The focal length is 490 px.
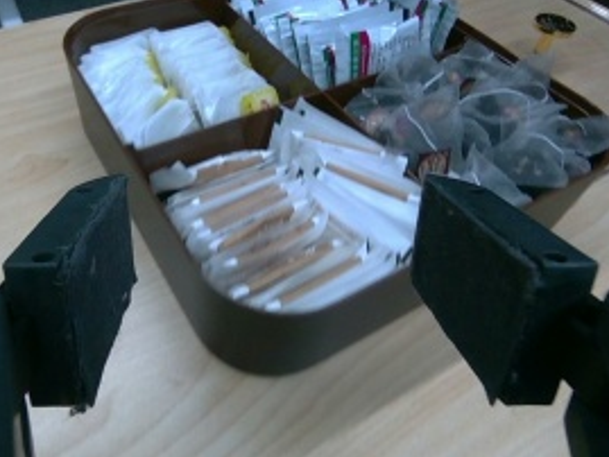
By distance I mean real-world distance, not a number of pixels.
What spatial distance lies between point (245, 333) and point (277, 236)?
47 millimetres

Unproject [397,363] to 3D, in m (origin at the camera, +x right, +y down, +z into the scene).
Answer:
(0.045, 0.067, 0.251)

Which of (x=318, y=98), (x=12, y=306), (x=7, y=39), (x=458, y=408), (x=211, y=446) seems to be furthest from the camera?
(x=7, y=39)

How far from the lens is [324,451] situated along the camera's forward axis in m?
0.218

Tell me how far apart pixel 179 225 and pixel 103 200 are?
0.136 m

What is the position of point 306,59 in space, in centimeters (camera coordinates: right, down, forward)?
(0.1, -11.2, 32.8)

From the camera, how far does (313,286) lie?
210 mm

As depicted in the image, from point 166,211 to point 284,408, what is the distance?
0.107 metres

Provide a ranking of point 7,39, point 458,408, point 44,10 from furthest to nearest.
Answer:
point 44,10
point 7,39
point 458,408

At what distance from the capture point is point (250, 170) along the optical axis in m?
0.249

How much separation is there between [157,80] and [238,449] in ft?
0.756

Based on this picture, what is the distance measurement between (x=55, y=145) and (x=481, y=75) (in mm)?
275

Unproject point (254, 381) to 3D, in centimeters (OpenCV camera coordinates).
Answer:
(-2.4, 7.2, 23.2)

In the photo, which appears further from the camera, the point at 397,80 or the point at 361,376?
the point at 397,80

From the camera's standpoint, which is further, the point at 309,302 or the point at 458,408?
the point at 458,408

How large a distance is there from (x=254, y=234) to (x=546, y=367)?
0.156 m

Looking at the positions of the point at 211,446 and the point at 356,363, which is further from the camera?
the point at 356,363

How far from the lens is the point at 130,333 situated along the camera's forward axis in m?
0.237

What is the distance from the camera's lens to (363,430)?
0.227 m

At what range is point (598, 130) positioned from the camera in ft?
0.945

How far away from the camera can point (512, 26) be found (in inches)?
19.25

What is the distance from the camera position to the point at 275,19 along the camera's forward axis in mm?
339

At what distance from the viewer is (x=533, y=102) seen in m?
0.295
